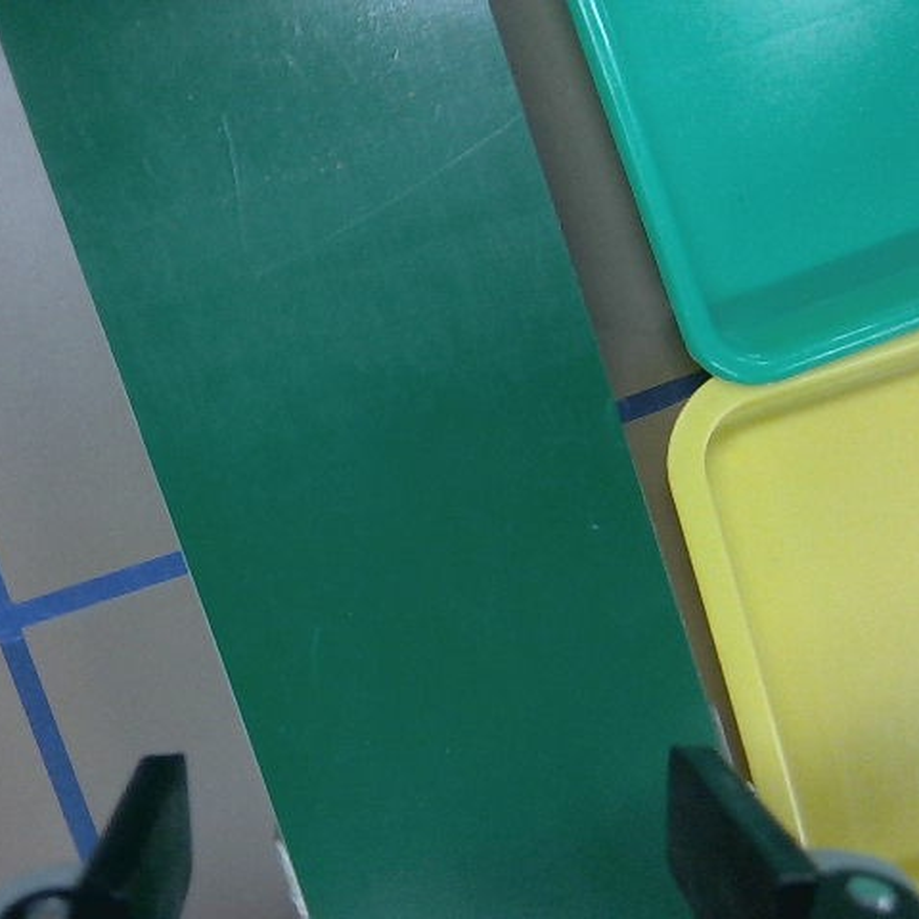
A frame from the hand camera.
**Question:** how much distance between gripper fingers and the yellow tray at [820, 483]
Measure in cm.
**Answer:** approx. 27.3 cm

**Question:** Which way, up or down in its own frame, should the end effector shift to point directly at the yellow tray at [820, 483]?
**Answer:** up

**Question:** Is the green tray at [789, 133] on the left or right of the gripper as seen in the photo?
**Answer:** right

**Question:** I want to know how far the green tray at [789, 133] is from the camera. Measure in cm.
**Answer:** approx. 34.8 cm

